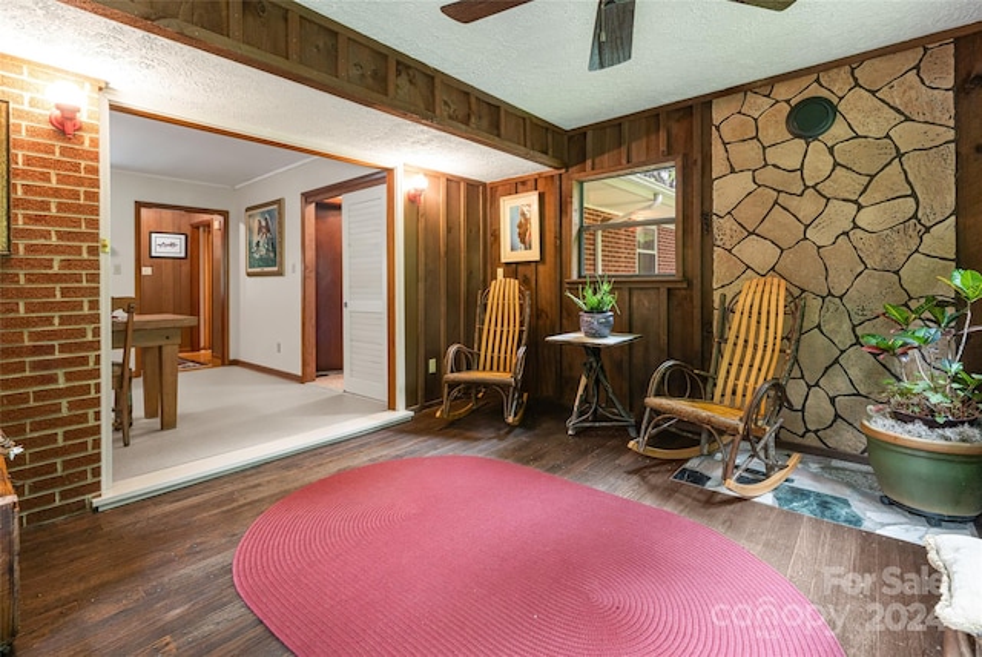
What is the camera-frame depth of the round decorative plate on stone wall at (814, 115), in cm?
294.9
